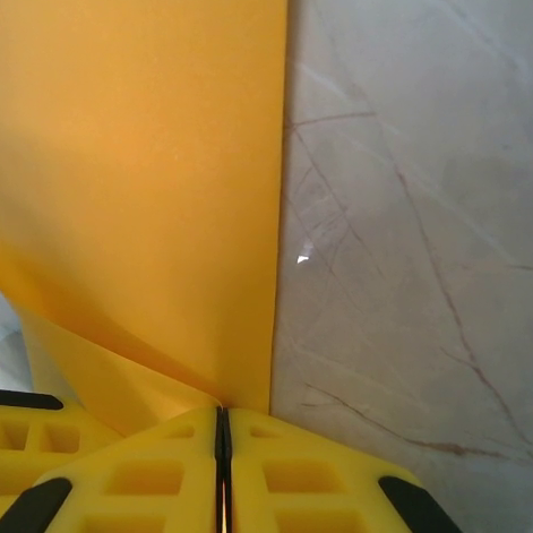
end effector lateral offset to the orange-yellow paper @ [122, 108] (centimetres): 2 left
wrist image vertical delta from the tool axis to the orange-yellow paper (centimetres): 6 up
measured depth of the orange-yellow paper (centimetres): 8
